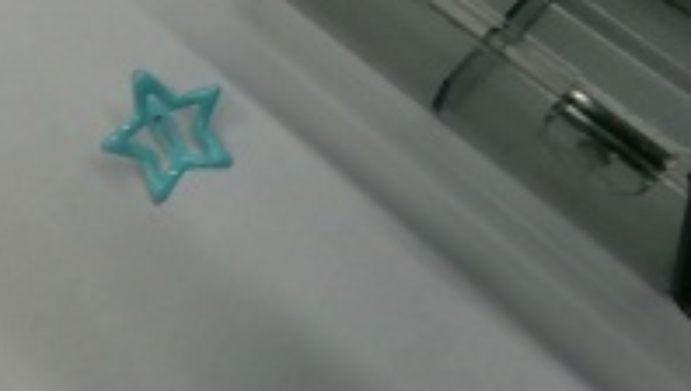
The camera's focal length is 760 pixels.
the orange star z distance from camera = not found
small teal star (x, y) = x=162, y=137
distance from camera to the spot at pixel x=256, y=315 = 16.2 centimetres
line length the spot at pixel x=68, y=155 to the spot at pixel x=172, y=249 = 3.4 centimetres
